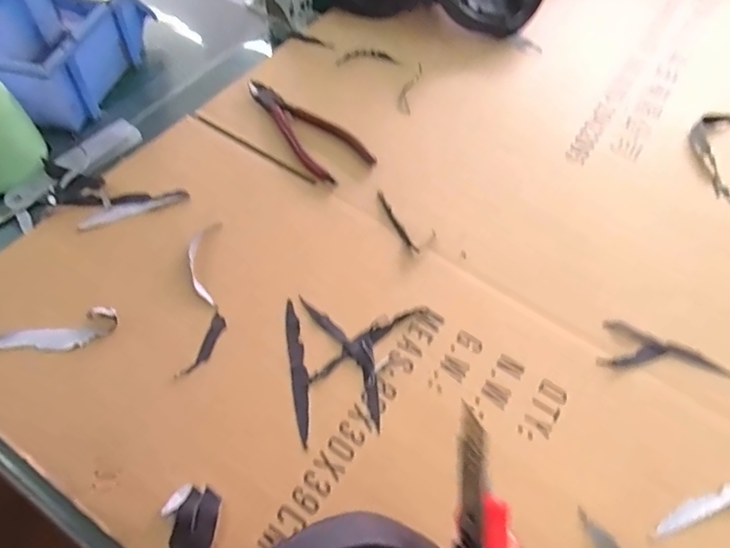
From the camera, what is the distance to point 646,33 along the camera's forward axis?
2.118 ft

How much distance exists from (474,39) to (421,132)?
0.176m

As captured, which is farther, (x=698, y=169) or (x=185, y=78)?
(x=185, y=78)

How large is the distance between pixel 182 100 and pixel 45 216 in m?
0.197

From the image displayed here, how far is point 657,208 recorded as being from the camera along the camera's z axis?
1.603ft

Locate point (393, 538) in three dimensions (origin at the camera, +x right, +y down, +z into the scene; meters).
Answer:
(0.013, 0.121, 0.244)

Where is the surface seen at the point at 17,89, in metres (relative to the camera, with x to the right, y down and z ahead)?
(-0.297, -0.158, 0.453)

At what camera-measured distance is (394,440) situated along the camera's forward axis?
361 millimetres

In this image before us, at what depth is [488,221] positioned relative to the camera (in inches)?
18.31

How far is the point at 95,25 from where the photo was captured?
0.500 meters

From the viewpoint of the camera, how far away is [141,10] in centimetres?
56.5

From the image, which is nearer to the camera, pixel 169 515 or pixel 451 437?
pixel 169 515

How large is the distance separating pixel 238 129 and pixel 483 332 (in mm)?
295

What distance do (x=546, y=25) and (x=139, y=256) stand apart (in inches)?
20.96

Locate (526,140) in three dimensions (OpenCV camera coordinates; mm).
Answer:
(159, -132, 522)

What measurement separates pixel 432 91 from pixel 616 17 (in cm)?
29.7

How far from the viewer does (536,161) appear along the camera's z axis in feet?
1.666

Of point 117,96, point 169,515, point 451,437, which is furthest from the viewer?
point 117,96

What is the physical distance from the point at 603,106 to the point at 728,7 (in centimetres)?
30.8

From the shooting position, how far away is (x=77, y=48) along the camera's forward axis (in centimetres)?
48.4

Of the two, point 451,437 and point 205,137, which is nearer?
point 451,437

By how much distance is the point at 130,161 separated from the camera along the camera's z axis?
47.7cm

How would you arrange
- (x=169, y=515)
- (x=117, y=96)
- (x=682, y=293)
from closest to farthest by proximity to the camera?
(x=169, y=515) → (x=682, y=293) → (x=117, y=96)
